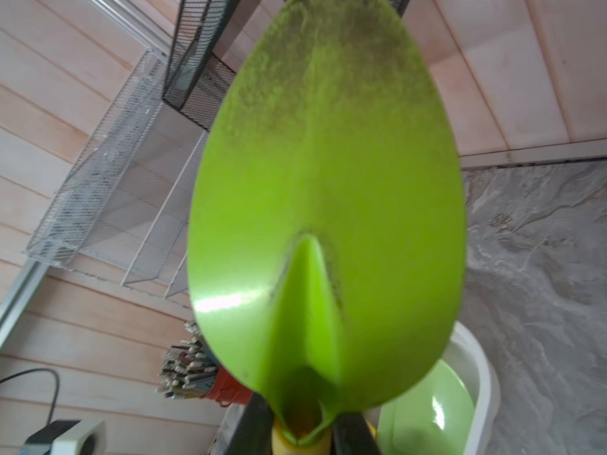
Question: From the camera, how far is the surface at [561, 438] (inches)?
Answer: 8.7 in.

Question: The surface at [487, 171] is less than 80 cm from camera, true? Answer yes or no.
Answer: Yes.

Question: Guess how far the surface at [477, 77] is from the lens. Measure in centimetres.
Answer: 32.2 cm.

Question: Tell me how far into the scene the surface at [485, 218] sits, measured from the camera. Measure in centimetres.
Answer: 34.4 cm.

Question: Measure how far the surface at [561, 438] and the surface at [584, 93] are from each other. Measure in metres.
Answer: 0.307 m.

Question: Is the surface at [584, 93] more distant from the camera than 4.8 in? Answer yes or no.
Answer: Yes.

